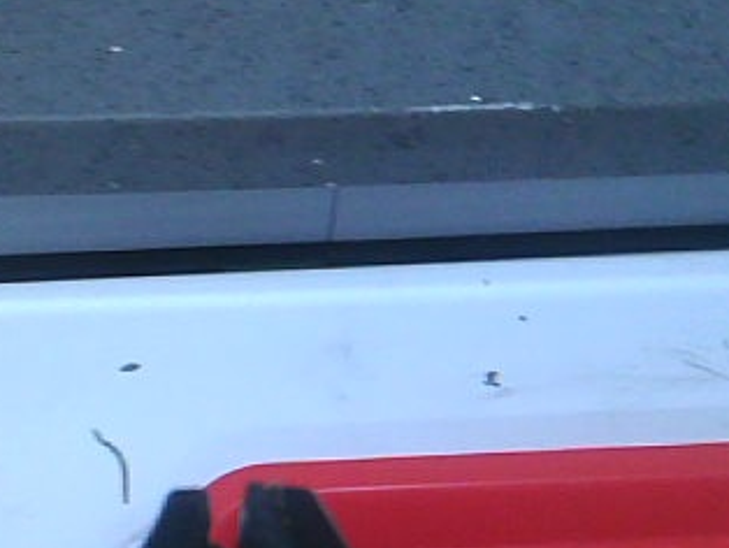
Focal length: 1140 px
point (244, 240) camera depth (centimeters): 49.6
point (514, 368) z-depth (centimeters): 48.2
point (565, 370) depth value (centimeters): 48.4
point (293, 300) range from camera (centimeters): 49.2
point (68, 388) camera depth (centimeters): 45.1
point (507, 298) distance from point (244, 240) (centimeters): 11.7
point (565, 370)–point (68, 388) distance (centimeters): 20.5
